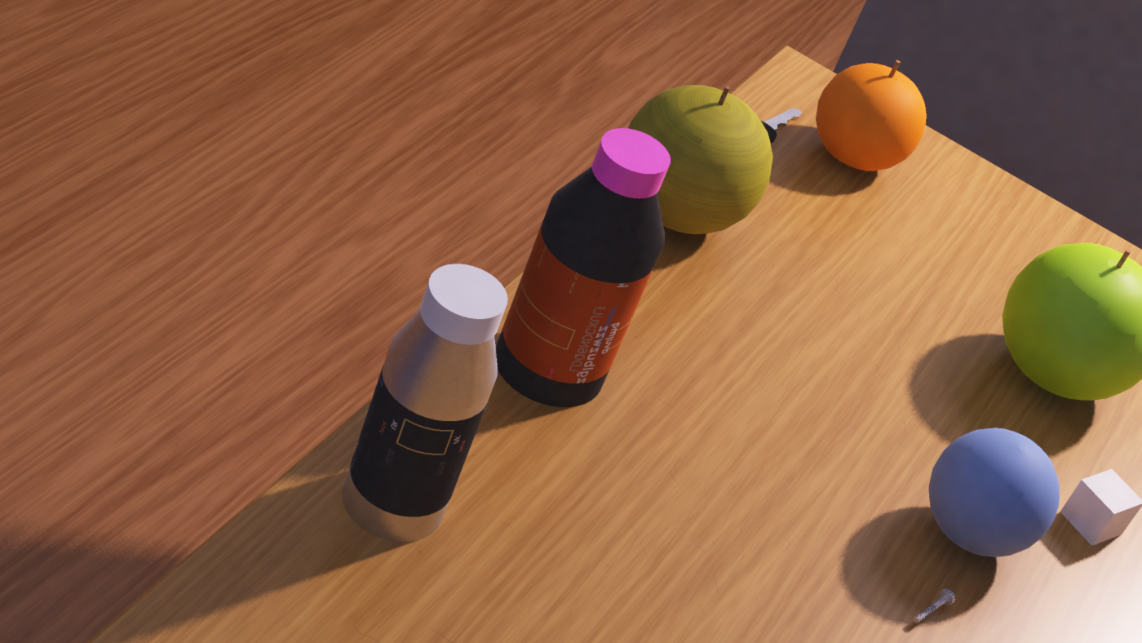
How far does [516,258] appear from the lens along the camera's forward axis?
2161mm

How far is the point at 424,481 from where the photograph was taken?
2.459ft

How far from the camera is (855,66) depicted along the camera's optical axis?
3.500 ft

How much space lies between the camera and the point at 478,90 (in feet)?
7.83

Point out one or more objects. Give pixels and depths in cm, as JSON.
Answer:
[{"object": "bottle", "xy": [586, 273], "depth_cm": 81.1}]

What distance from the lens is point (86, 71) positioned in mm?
2178

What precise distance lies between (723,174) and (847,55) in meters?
0.49

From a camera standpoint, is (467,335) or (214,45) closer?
(467,335)

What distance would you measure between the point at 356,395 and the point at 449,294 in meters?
1.23

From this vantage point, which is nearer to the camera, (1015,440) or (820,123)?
(1015,440)

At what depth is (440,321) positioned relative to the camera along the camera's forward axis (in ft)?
2.32

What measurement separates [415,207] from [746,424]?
4.333 feet

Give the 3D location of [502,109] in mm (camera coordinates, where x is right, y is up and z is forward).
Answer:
(-84, 258, 2371)

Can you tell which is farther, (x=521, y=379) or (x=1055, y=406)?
(x=1055, y=406)

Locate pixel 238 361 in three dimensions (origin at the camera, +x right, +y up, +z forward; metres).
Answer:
(-0.326, -0.039, 1.906)

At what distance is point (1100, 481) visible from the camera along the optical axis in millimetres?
901

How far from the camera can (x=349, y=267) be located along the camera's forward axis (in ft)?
6.77

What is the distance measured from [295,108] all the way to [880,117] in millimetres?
1302
